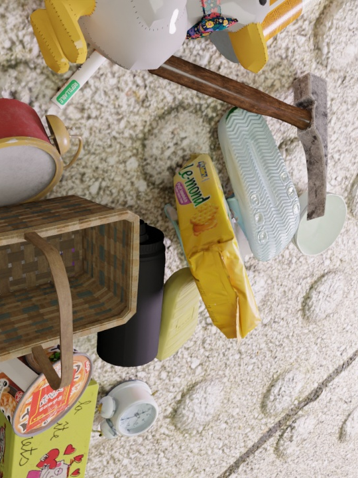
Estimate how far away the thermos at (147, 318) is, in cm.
81.7
